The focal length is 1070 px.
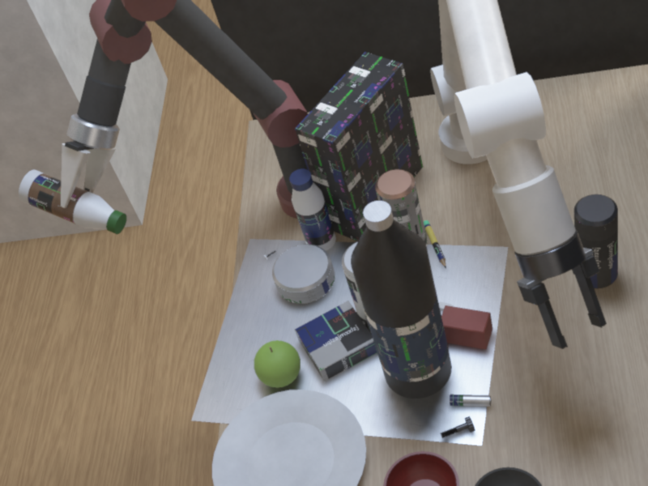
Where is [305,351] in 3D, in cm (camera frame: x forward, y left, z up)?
(143.5, 2.4, -14.6)

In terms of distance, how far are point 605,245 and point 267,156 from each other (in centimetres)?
58.7

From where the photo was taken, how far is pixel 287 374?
1.374m

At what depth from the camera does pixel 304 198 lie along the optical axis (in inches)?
57.71

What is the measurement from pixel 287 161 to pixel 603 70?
528 mm

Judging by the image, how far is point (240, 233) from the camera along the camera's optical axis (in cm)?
160.3

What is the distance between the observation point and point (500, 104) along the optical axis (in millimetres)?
1081

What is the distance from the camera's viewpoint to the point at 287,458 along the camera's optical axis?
1333 millimetres

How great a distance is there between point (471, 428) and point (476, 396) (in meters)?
0.045

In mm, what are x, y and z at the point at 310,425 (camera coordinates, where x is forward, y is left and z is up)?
(1357, 17, -232)

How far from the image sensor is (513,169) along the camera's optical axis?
1103 millimetres

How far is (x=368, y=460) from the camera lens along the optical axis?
4.309ft

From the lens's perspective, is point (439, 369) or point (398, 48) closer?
point (439, 369)

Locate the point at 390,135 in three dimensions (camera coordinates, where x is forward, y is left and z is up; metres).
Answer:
(1.499, -0.092, 0.150)

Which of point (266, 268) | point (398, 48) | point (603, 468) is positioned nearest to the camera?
point (603, 468)

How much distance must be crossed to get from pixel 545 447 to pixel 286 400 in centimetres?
33.2

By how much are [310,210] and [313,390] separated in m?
0.251

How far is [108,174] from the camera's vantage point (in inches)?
108.78

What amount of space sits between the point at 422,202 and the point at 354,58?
1.001ft

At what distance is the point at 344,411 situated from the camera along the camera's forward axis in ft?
4.422

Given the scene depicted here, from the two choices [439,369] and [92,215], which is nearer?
[439,369]

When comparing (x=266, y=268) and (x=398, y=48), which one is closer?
(x=266, y=268)

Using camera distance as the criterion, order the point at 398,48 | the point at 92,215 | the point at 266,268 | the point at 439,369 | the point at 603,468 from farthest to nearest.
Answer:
the point at 398,48
the point at 266,268
the point at 92,215
the point at 439,369
the point at 603,468
